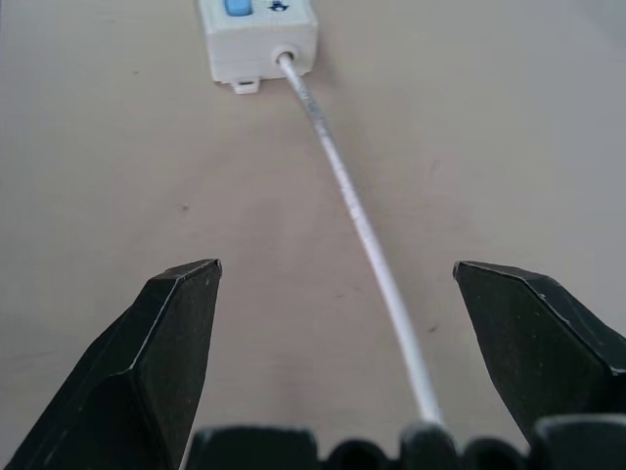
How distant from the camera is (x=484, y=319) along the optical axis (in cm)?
8.8

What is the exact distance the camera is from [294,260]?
0.554 feet

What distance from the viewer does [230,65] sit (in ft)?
0.647

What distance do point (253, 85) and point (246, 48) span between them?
0.021 metres

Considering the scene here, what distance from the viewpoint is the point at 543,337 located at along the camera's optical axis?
6.8 centimetres

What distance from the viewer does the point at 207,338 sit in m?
0.092

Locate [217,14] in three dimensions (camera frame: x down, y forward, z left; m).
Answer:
(-0.108, 0.186, 0.044)

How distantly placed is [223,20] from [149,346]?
0.569ft

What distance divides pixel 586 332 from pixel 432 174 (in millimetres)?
148

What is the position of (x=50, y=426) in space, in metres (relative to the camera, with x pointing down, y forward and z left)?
(0.027, 0.054, 0.036)

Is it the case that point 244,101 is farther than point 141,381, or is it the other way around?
point 244,101

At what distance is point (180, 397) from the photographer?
72 mm

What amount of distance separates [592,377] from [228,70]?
196 millimetres

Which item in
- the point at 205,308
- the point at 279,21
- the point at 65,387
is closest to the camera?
the point at 65,387

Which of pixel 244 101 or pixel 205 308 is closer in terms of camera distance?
pixel 205 308

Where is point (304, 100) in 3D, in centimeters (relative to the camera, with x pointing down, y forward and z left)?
(-7.1, 20.3, 0.2)

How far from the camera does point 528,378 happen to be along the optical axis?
0.233 feet

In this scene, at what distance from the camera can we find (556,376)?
65 mm

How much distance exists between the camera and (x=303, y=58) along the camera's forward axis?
8.00 inches

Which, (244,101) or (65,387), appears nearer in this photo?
(65,387)

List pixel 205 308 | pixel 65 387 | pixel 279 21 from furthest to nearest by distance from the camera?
pixel 279 21, pixel 205 308, pixel 65 387

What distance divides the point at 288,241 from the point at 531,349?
11.6 centimetres
